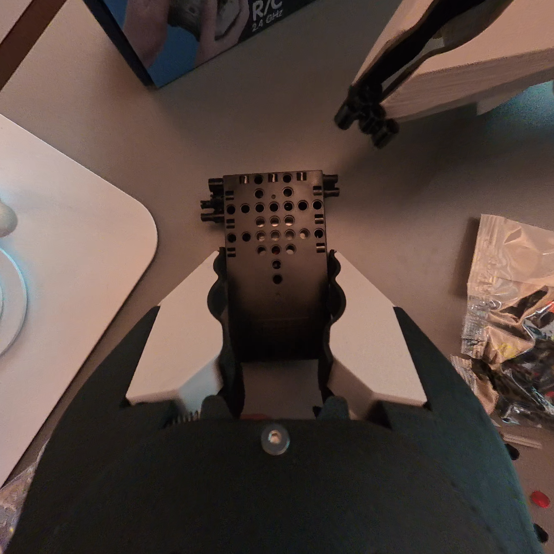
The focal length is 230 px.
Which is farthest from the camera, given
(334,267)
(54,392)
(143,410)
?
(54,392)

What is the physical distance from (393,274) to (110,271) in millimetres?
183

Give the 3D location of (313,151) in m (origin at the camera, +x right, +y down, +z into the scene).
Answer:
(0.024, -0.084, 0.156)

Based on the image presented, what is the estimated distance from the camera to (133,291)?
0.500 feet

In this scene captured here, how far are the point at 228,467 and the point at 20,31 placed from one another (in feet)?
0.946

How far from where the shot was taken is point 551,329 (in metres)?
0.141

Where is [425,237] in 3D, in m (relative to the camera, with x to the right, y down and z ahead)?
(0.098, -0.026, 0.153)

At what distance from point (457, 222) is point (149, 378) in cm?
19.0

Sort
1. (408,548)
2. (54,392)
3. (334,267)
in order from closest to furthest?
1. (408,548)
2. (334,267)
3. (54,392)

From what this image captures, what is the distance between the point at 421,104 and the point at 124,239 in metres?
0.171

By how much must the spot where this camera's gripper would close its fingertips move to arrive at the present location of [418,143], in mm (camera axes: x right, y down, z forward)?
(95, -74, 4)

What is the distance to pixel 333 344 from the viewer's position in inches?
2.94

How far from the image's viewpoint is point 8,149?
152 mm

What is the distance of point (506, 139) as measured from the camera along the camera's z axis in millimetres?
156

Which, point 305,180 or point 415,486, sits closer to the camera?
point 415,486

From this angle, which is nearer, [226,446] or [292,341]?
[226,446]

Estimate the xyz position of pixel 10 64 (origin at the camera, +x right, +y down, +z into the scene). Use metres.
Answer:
(-0.182, -0.145, 0.159)

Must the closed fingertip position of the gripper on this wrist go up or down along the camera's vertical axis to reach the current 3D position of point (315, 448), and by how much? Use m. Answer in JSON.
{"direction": "down", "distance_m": 0.050}

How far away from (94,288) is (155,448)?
140mm

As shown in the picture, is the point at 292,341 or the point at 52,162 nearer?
the point at 292,341

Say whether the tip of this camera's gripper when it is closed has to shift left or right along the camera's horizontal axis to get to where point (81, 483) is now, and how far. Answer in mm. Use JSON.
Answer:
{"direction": "left", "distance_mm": 39}

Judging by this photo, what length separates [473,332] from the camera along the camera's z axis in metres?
0.143

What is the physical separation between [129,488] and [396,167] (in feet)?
0.629

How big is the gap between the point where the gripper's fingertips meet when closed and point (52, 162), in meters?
0.159

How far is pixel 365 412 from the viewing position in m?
0.064

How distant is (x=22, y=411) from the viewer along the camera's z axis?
14.5 centimetres

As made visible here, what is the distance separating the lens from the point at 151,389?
62mm
